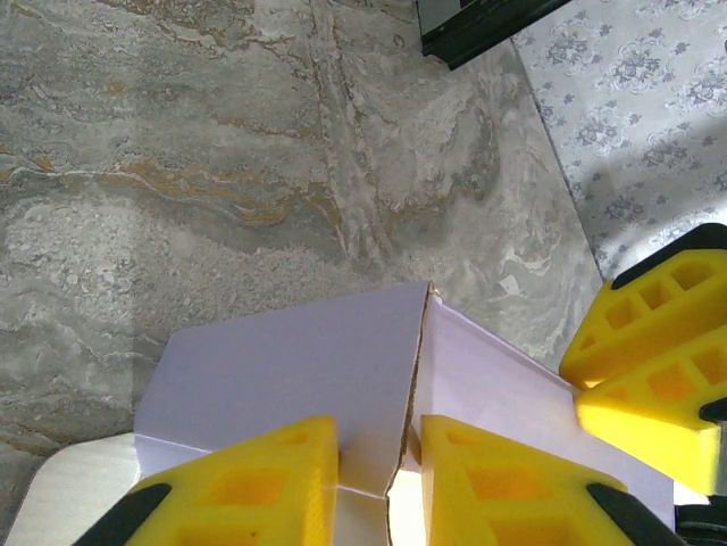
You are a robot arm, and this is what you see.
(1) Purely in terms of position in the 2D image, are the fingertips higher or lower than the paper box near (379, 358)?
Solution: lower
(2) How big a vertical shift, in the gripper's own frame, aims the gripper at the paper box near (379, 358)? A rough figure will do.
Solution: up: 1 cm
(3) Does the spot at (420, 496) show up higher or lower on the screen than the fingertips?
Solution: lower
